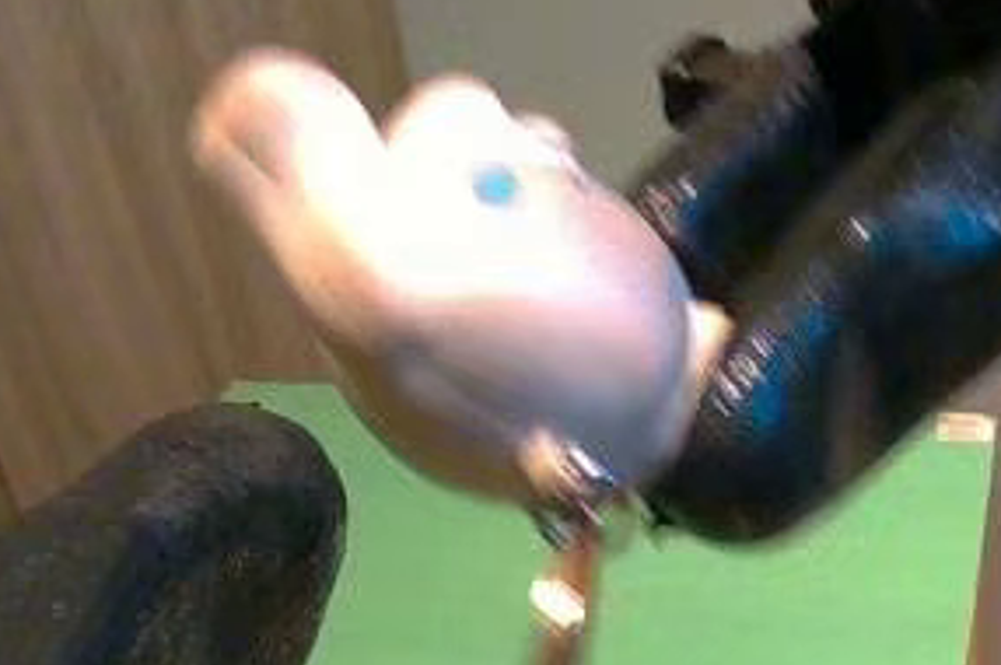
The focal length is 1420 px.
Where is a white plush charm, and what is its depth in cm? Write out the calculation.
Location: (505, 320)
Edge pixels: (260, 53), (650, 479)
Size in pixels = √((650 - 260)² + (479 - 53)²) = 578 px
Real size ≈ 4.7 cm
Depth = focal length · real size / size in pixels = 1420 · 4.7 / 578 = 11.5 cm
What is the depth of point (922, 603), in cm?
61.2
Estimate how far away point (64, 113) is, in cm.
94.5
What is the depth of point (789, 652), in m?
0.594
